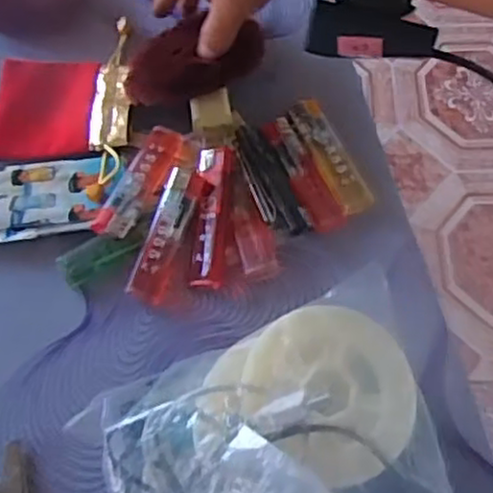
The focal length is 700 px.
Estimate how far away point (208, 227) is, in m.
0.42
